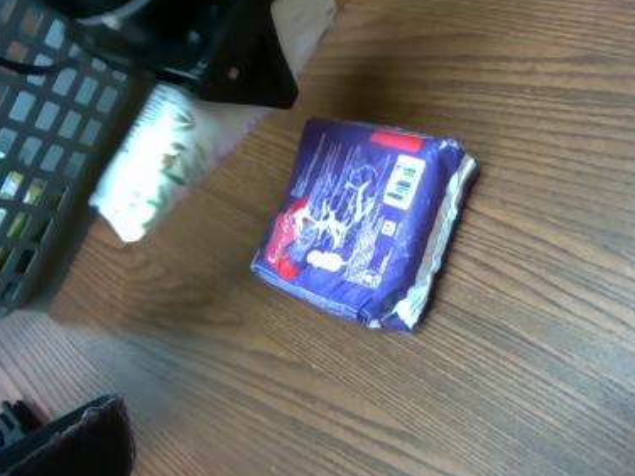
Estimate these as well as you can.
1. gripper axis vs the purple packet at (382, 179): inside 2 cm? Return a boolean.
false
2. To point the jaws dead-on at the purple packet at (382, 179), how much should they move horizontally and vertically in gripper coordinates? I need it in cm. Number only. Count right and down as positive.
(-0.9, 5.0)
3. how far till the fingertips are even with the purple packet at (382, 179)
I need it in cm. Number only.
26.4
